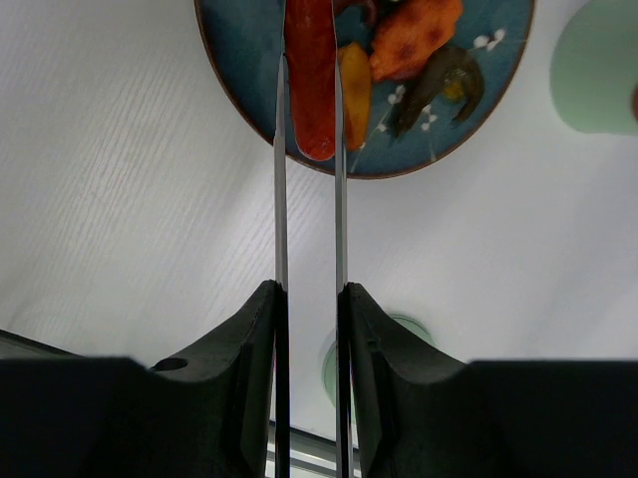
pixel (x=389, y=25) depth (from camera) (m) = 0.24
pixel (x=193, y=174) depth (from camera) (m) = 0.27
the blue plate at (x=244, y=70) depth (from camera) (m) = 0.23
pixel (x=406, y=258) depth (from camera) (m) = 0.33
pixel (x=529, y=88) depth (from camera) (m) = 0.30
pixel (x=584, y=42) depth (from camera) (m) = 0.28
